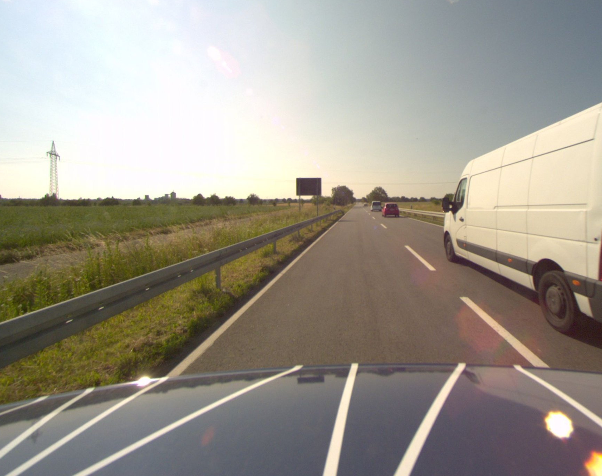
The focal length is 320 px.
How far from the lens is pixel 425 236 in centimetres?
1384

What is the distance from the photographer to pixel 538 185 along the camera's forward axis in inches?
134

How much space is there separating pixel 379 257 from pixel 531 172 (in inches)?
233

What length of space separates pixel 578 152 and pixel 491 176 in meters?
2.09

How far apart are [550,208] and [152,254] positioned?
7637mm

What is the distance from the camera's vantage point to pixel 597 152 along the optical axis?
2.44 metres

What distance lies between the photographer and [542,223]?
10.8ft

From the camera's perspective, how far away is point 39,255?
37.1 feet

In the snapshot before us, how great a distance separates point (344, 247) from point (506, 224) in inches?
308

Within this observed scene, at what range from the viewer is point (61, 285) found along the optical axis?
6480 mm

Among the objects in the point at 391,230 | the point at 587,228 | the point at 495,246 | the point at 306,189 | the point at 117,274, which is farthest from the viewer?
the point at 306,189

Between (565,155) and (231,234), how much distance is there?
10857 millimetres

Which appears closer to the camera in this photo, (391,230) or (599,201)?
(599,201)

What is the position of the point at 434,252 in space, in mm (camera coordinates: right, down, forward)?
(4282, 484, 9584)

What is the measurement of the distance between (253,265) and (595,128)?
8.26 metres

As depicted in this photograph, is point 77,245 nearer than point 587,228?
No

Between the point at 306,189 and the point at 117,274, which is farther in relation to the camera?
the point at 306,189

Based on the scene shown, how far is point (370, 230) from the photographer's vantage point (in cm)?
1833

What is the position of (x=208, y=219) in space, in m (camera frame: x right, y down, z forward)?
(-6.24, -1.44, 24.04)

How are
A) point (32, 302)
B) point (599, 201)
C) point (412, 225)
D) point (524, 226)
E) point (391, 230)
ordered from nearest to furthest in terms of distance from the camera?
point (599, 201) → point (524, 226) → point (32, 302) → point (391, 230) → point (412, 225)

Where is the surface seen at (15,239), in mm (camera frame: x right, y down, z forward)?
(-9356, -68, 12579)

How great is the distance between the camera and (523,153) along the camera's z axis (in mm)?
3832

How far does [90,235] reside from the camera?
47.1ft
